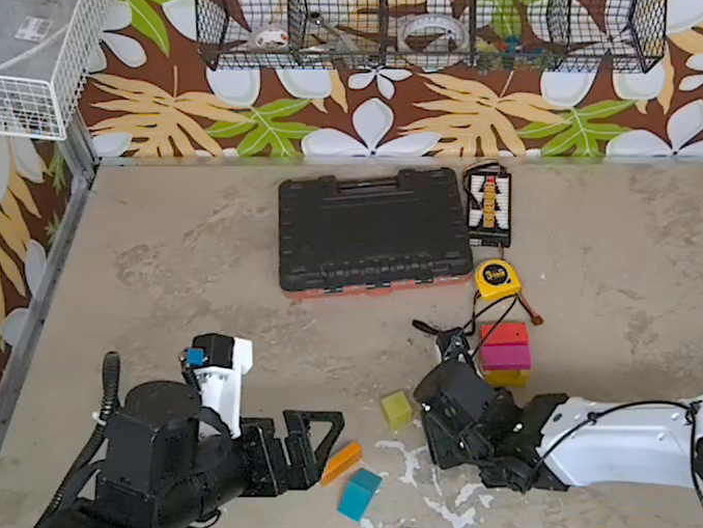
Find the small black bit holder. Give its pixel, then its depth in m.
(487, 187), 1.177 m
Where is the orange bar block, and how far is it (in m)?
(344, 460), 0.891 m
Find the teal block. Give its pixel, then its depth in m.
(360, 490), 0.871 m
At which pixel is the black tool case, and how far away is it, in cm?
(405, 232), 109.2 cm
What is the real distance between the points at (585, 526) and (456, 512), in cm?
14.7
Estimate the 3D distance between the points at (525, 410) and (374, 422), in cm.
28.4
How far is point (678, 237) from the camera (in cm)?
114.0
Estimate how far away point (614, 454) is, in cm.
59.3
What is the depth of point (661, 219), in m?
1.163
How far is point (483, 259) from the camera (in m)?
1.075
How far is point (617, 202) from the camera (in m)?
1.180
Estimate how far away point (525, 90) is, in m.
1.164
